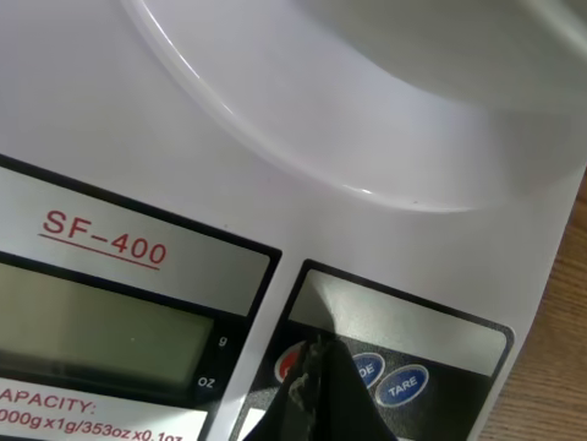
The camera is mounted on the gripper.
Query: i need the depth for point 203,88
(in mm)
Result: 82mm
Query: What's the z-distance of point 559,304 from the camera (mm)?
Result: 141mm
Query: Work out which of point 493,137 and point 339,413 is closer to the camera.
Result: Point 339,413
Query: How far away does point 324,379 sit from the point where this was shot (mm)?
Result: 73mm
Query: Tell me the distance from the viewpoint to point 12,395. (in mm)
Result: 86mm
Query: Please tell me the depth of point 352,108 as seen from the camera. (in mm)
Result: 88mm
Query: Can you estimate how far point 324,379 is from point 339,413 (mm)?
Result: 12mm
